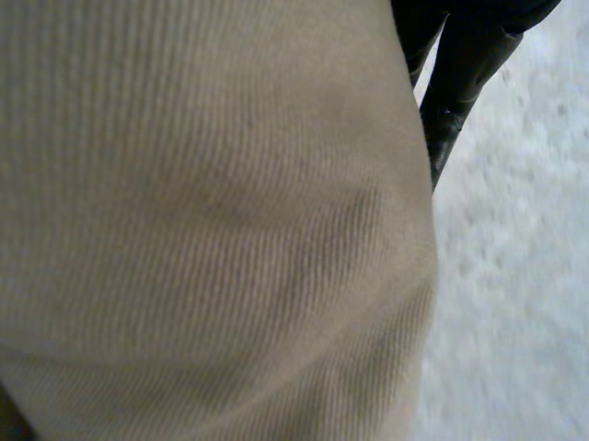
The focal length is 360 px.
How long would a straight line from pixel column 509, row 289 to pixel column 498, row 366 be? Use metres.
Just about 0.099 metres.

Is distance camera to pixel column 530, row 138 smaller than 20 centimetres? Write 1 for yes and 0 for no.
0

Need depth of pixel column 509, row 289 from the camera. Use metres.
Roughly 0.472 metres from the viewpoint.

